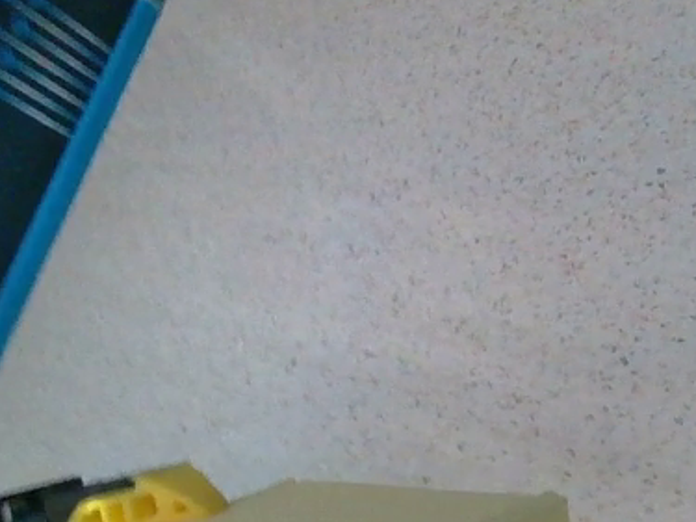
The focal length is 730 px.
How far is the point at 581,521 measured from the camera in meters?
0.33

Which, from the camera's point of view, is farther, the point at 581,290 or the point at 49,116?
the point at 49,116

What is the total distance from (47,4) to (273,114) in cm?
37.9

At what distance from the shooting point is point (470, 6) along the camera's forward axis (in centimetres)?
52.5

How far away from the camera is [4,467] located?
0.66 meters

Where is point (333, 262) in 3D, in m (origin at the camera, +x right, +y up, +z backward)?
(-0.009, -0.002, -0.504)

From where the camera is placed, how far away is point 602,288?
0.37 metres

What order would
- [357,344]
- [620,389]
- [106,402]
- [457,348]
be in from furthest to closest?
1. [106,402]
2. [357,344]
3. [457,348]
4. [620,389]

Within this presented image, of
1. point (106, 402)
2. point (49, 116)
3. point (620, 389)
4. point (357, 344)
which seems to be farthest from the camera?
point (49, 116)

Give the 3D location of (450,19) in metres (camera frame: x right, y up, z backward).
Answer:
(0.074, 0.172, -0.534)

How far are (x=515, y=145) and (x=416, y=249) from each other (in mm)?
88

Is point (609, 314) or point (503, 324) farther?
point (503, 324)

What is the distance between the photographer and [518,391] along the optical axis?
1.230 ft

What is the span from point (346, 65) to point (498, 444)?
0.34 metres

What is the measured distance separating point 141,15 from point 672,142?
0.71 metres

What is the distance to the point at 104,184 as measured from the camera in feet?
2.49

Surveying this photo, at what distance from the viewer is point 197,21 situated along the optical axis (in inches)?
30.62

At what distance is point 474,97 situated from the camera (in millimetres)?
486

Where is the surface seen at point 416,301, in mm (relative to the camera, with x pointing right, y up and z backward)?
(42, -25, -443)

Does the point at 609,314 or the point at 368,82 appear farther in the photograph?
the point at 368,82

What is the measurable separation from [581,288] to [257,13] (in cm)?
45.9

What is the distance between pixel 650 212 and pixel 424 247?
14.1 cm

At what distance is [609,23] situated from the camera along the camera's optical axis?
0.44m
